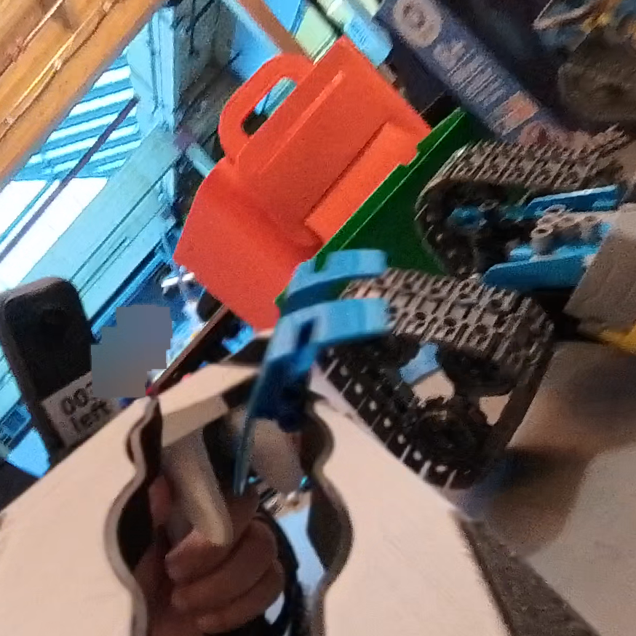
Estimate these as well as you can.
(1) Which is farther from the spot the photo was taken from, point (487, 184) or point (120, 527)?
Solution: point (487, 184)
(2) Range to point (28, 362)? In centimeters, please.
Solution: 26.8
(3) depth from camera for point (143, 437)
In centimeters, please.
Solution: 11.3
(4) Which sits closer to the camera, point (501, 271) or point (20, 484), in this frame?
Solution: point (501, 271)
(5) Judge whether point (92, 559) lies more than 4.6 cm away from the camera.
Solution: Yes
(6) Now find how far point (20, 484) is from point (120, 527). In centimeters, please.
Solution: 151.8
